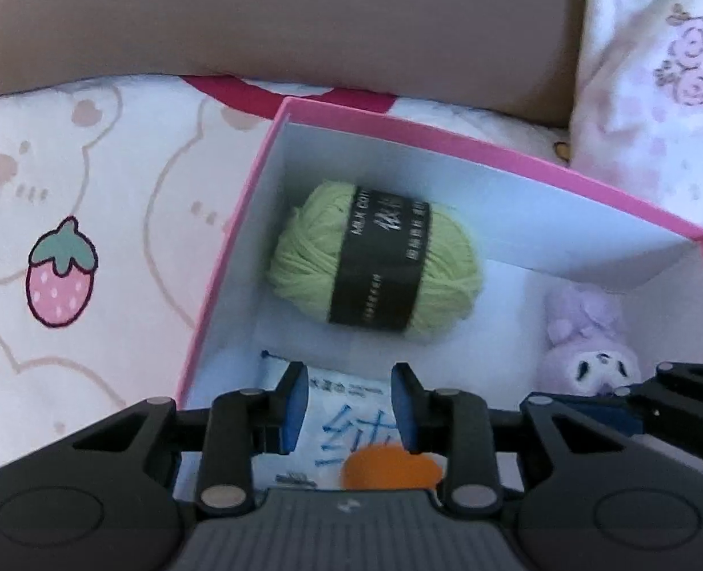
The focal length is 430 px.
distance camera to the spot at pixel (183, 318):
0.237 meters.
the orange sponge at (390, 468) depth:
0.210 meters.
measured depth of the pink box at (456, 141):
0.199 meters.
